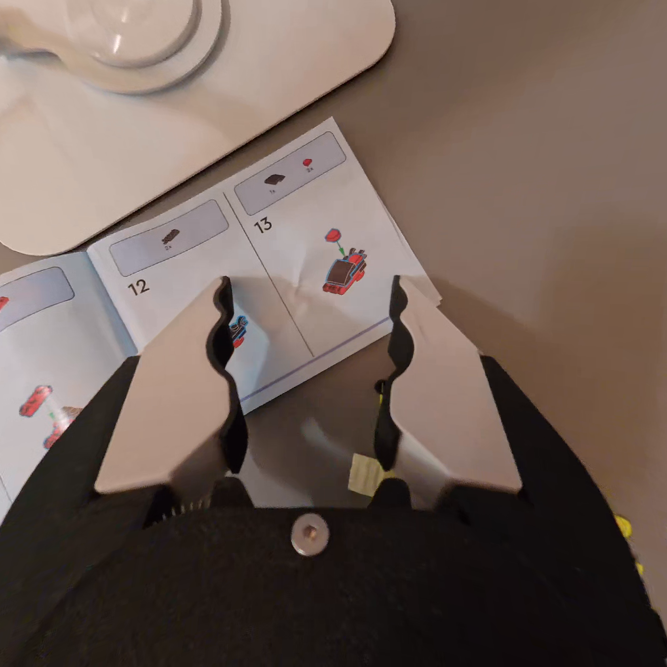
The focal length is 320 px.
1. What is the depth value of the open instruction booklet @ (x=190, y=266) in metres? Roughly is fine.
0.14 meters.
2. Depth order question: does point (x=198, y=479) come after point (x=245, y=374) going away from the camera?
No.
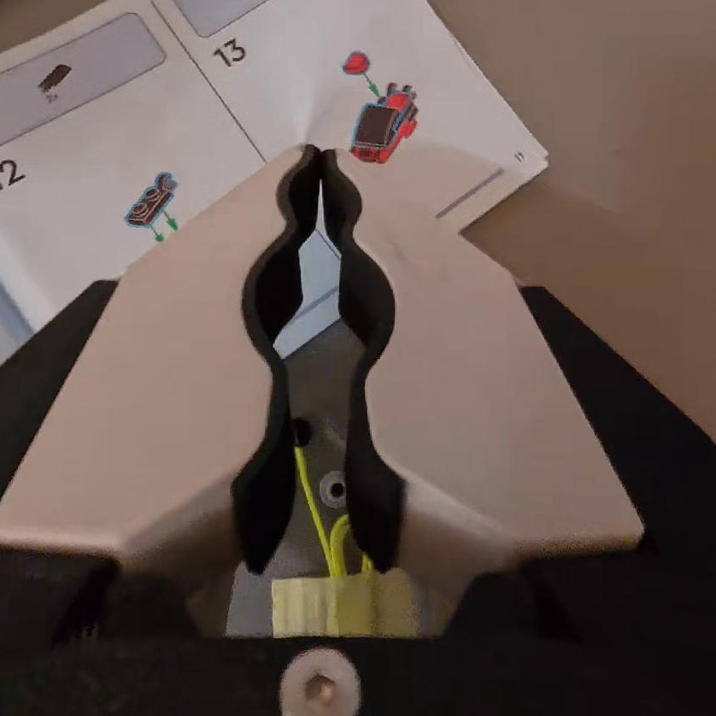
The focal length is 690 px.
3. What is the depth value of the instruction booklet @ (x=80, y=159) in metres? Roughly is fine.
0.16 meters.
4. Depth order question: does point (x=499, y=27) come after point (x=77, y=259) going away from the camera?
Yes.
